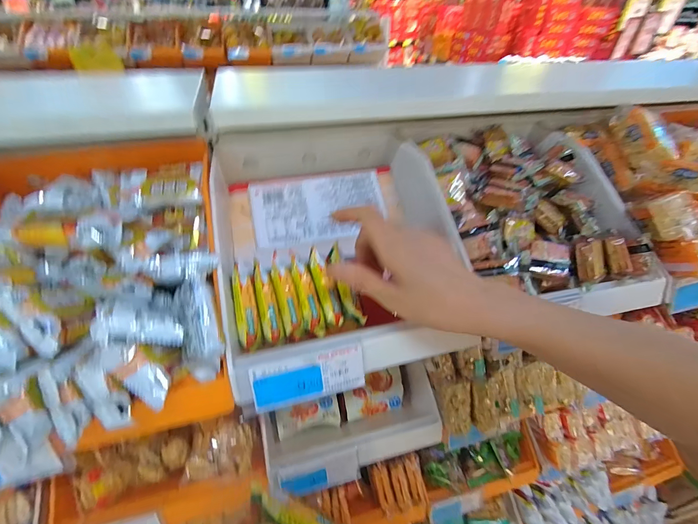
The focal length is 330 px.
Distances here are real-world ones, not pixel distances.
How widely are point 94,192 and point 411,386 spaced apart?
45.7cm

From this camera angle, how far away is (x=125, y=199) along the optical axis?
0.339 m

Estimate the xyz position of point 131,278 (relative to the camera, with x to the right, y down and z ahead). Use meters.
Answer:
(-0.180, 0.014, 0.274)

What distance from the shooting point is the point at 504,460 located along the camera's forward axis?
0.573 meters

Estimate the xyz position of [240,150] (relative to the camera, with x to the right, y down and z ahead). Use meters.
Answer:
(-0.130, -0.133, 0.395)

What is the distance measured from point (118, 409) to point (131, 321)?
0.056 metres

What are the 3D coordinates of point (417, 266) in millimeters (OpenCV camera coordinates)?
(50, 4, 243)

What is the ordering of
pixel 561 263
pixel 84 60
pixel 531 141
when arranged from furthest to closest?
pixel 84 60
pixel 531 141
pixel 561 263

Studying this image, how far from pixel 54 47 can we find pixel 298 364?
1.996m

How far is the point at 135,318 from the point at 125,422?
0.067m

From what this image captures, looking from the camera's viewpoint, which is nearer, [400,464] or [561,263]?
[561,263]

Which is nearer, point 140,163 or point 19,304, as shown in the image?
point 19,304

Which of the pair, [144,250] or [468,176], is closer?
[144,250]

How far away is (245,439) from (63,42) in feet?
6.512

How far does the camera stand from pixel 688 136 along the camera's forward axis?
1.319ft

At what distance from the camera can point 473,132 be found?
1.428 feet

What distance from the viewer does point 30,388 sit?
0.201 meters

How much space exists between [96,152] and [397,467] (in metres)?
0.589

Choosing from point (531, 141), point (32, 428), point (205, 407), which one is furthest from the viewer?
point (531, 141)

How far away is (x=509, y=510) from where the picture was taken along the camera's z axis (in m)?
0.667

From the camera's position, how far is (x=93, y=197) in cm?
33.3

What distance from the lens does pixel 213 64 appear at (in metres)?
1.637

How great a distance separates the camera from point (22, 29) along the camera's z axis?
1.442 metres
